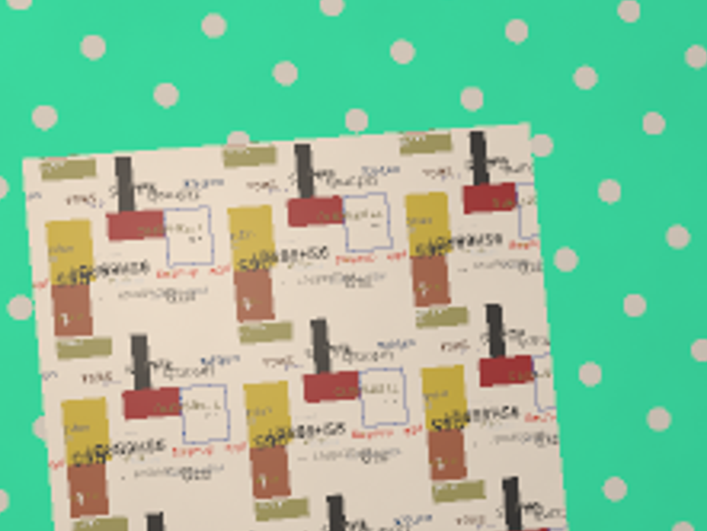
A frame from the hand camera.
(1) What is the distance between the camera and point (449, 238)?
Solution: 32.5 cm
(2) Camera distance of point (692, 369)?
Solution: 30.8 cm
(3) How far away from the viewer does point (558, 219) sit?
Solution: 32.5 cm
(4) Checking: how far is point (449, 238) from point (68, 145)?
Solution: 16.1 cm
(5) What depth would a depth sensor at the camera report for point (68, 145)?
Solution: 34.2 cm
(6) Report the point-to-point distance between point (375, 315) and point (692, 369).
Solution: 13.8 cm
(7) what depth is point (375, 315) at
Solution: 32.1 cm
